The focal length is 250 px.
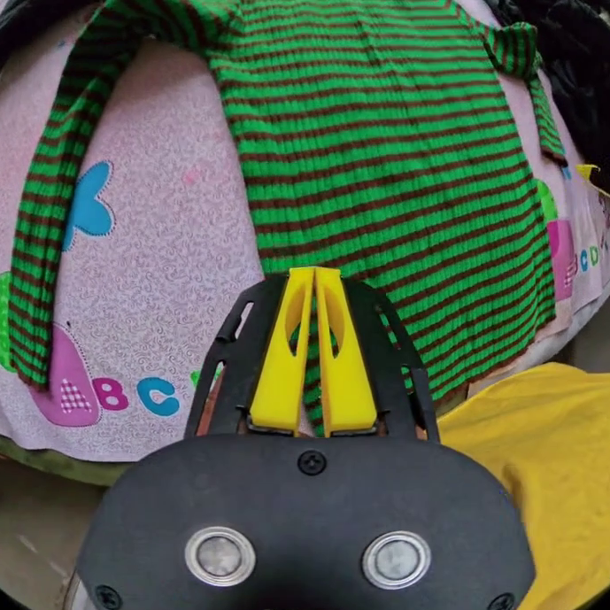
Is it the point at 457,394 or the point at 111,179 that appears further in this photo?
the point at 457,394

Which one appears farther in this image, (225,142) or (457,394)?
(457,394)

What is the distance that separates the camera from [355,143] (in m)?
0.172

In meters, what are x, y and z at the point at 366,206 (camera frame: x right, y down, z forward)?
(0.050, -0.077, 0.184)

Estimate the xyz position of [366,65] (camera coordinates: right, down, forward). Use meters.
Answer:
(0.059, -0.222, 0.159)

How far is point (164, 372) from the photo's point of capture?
195 mm

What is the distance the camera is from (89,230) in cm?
16.2

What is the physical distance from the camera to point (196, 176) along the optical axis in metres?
0.169

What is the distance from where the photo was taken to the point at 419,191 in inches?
7.36

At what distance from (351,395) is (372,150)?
0.619 ft

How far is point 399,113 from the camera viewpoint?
171 mm

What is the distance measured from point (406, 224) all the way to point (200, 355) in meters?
0.204

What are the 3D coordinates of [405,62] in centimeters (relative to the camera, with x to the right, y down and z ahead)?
(10.3, -23.7, 15.9)

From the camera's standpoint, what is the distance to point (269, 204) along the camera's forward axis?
6.73 inches

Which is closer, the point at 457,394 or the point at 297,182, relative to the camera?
the point at 297,182

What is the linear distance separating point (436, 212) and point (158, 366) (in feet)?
0.922

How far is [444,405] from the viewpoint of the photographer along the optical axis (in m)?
0.239

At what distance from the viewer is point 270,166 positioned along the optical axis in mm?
164

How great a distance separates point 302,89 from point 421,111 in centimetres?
11.5

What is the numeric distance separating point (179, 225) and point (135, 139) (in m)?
0.093

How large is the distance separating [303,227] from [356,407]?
0.471 ft
